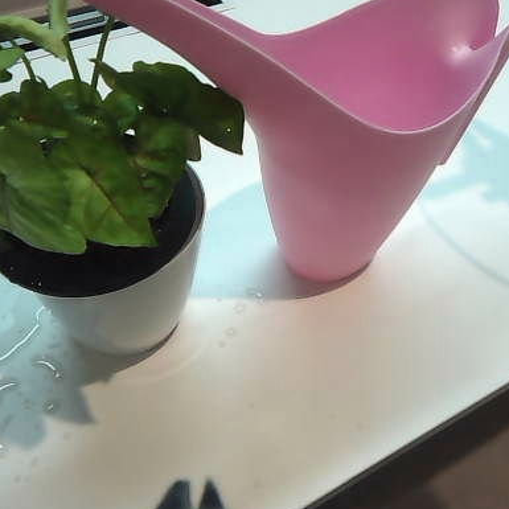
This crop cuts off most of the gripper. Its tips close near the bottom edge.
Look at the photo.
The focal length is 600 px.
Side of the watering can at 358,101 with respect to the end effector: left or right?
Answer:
right
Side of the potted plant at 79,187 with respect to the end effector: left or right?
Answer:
left
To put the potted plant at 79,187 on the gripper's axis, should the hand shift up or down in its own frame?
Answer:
down
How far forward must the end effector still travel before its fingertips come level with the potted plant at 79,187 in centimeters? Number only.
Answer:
18.7
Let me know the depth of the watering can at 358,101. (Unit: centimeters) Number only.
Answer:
42.2
